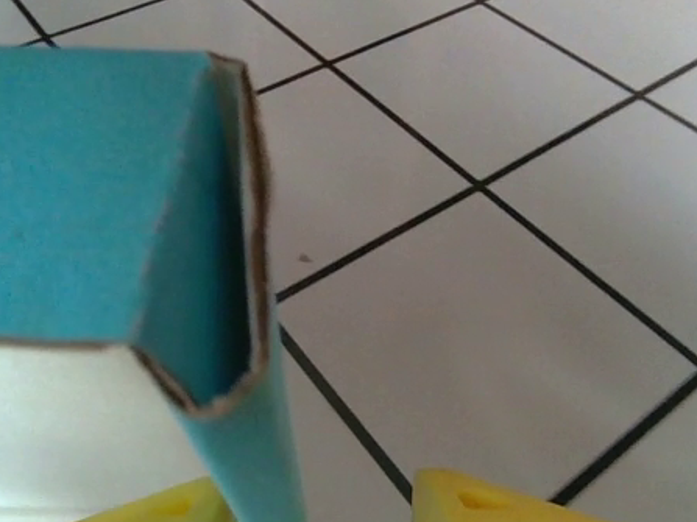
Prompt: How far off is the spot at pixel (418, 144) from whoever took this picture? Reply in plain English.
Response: Approximately 25.8cm.

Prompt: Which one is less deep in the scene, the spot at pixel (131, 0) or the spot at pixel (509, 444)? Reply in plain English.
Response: Pretty sure it's the spot at pixel (509, 444).

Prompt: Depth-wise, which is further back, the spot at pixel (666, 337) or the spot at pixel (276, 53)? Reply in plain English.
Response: The spot at pixel (276, 53) lies farther out.

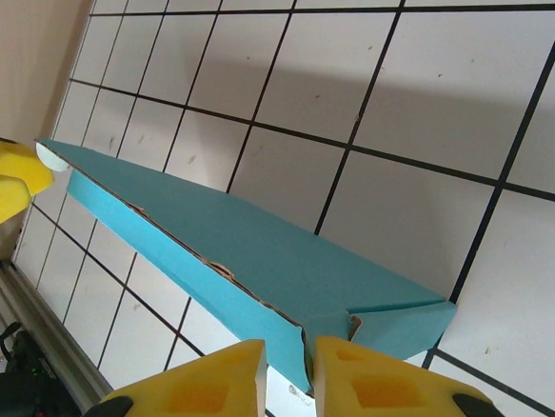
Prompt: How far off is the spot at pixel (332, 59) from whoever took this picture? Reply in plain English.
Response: Approximately 28.8cm.

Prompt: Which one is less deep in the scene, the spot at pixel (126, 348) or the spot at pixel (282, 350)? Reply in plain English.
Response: Pretty sure it's the spot at pixel (282, 350).

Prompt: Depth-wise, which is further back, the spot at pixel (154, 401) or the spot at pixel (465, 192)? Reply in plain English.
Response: The spot at pixel (465, 192) lies farther out.

